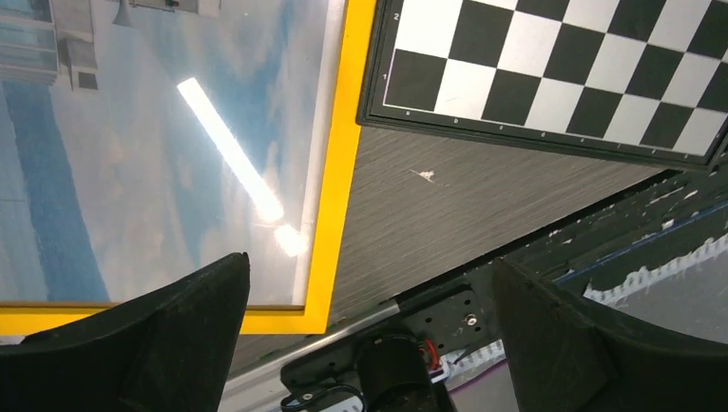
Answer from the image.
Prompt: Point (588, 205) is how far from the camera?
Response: About 365 millimeters.

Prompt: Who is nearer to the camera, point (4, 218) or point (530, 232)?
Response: Point (4, 218).

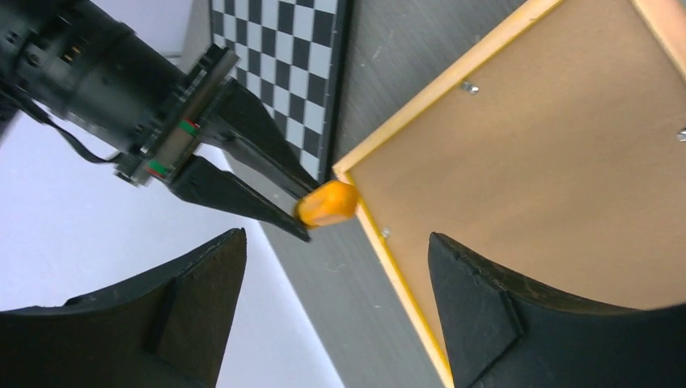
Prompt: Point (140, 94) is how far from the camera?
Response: About 170 millimeters.

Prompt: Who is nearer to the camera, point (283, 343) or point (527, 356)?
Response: Point (527, 356).

